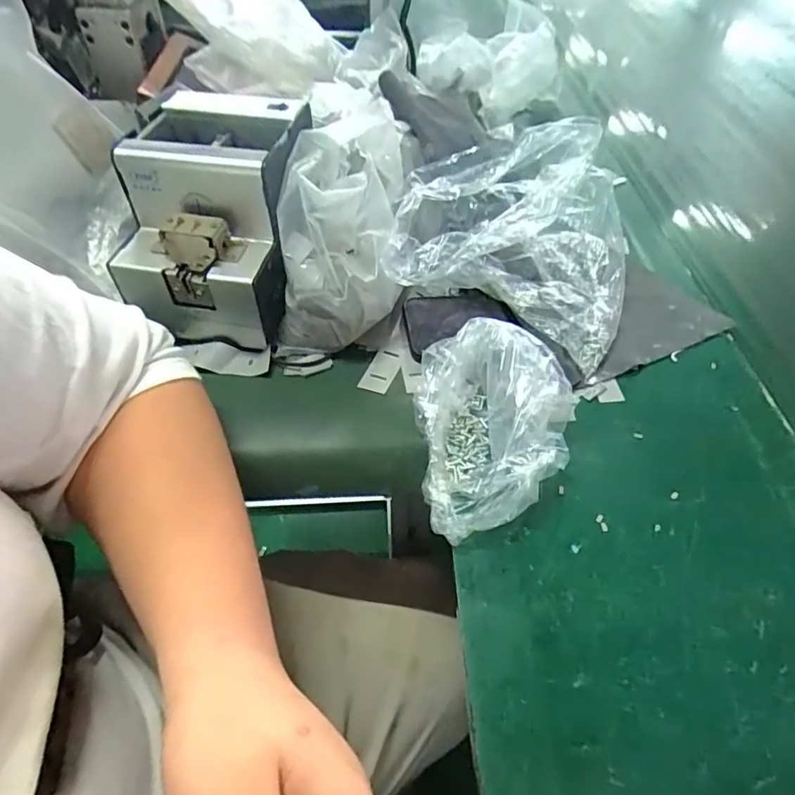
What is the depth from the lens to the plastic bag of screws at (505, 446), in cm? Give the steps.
Opposite edges: (487, 318), (487, 530)
Physical span across the view: about 15.5 cm
Span in pixels = 530 - 318 = 212 px
Focal length: about 540 px
Distance = focal length * physical span / span in pixels = 540 * 15.5 / 212 = 39.5 cm
